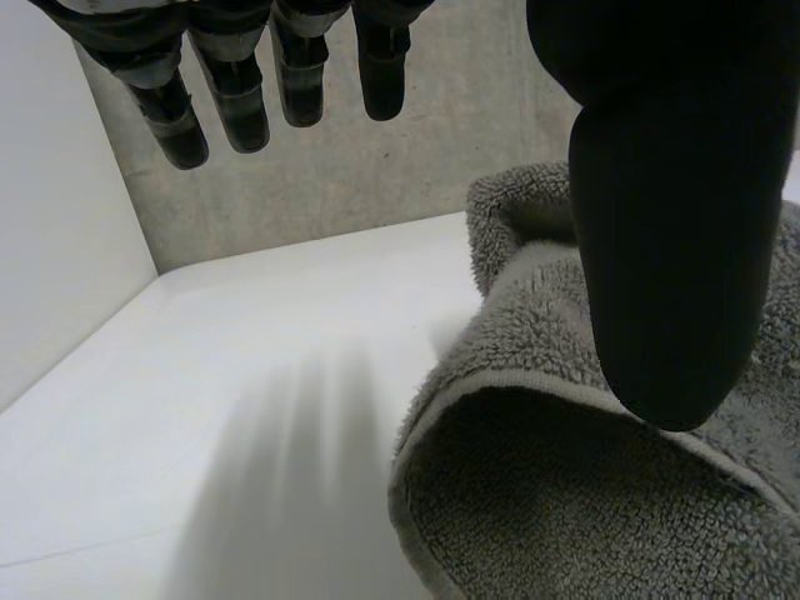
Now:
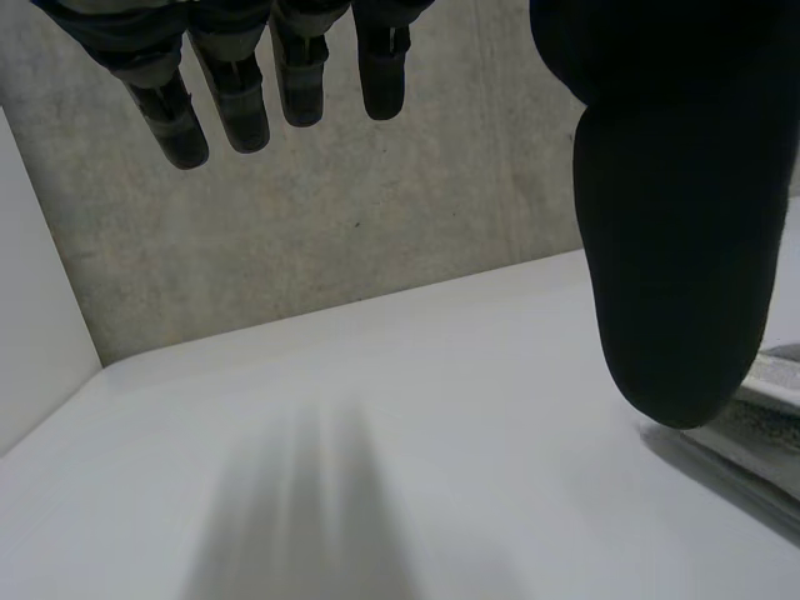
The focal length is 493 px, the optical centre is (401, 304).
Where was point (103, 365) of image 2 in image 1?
[158, 273]
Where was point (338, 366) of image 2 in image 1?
[363, 279]
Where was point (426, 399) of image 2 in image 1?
[436, 304]
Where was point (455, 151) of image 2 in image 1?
[481, 87]
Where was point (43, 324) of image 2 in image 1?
[111, 232]
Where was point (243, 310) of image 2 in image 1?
[280, 230]
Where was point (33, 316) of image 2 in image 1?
[103, 225]
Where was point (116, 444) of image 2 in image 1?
[179, 330]
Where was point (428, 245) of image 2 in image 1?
[450, 177]
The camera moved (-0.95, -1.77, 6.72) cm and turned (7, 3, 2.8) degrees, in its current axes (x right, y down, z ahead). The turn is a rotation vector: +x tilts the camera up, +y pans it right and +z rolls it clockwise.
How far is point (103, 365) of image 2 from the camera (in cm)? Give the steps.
Same point in image 1: (158, 273)
Lens distortion: small
Corrected for the turn = (158, 273) rotated by (-7, -3, -2.8) degrees = (125, 346)
Shift in x = 125 − 103 = 22 px
Pixels from centre = 125 − 401 = -276 px
Depth = (focal length × move right − pixels from centre × move ahead) / shift = (493 × (-0.95) − (-276) × 6.72) / 22 = (-468.35 − (-1854.72)) / 22 = 1386.37 / 22 = 63.0 cm
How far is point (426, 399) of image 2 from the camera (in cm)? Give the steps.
Same point in image 1: (436, 304)
Lens distortion: small
Corrected for the turn = (436, 304) rotated by (-7, -3, -2.8) degrees = (412, 363)
Shift in y = 363 − 399 = -36 px
Pixels from centre = 363 − 304 = 59 px
Depth = (focal length × move down − pixels from centre × move ahead) / shift = (493 × (-1.77) − 59 × 6.72) / (-36) = (-872.61 − 396.48) / (-36) = -1269.09 / (-36) = 35.3 cm
